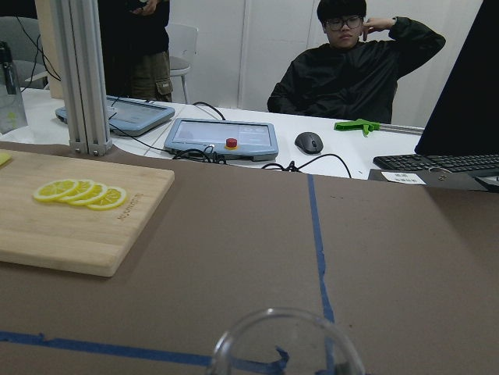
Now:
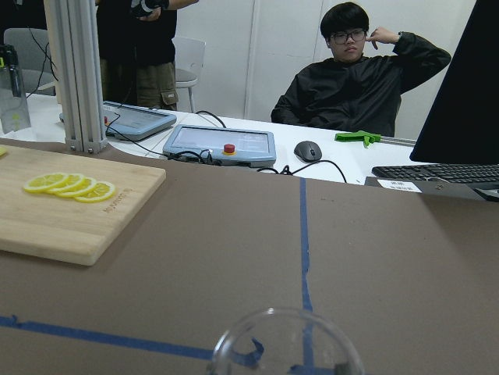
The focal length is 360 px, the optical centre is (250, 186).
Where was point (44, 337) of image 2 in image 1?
[73, 353]
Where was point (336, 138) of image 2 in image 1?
[335, 127]
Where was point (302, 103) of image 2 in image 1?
[298, 90]
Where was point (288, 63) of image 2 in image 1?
[282, 48]
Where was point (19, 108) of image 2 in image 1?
[14, 104]
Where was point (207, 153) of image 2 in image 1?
[211, 149]
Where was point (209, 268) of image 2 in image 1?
[227, 274]
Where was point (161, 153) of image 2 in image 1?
[162, 149]
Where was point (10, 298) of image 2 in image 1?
[34, 314]
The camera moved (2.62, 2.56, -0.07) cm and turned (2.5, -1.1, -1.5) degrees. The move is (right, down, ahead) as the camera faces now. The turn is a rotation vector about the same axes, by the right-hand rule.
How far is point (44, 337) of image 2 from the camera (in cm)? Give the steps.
Same point in image 1: (73, 353)
Lens distortion: small
Without the rotation = (73, 353) rotated by (-2.5, 1.1, 1.5) degrees = (73, 366)
Parallax in x = 73 − 44 = 29 px
Pixels from centre = 73 − 250 = -177 px
Depth = (focal length × move right − pixels from centre × move ahead) / parallax = (360 × 2.62 − (-177) × (-0.07)) / 29 = (943.2 − 12.39) / 29 = 930.81 / 29 = 32.1 cm
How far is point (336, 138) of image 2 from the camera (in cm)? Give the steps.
Same point in image 1: (335, 127)
Lens distortion: small
Without the rotation = (335, 127) rotated by (-2.5, 1.1, 1.5) degrees = (343, 145)
Parallax in x = 343 − 336 = 7 px, too small to triangulate
Depth by eye ≈ 122.2 cm
